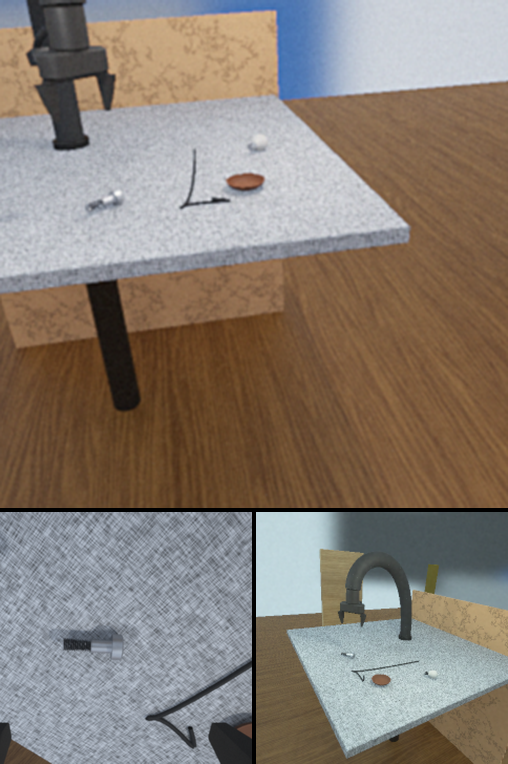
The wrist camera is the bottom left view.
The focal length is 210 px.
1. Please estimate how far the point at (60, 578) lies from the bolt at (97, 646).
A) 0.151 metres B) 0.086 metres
B)
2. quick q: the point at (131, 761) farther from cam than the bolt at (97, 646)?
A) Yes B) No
A)
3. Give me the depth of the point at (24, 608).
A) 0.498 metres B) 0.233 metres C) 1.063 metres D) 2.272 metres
B)
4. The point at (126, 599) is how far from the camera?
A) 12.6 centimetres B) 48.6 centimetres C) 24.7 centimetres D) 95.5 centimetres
C)
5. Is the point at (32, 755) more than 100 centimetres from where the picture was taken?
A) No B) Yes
B)
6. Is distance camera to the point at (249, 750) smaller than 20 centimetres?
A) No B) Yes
B)
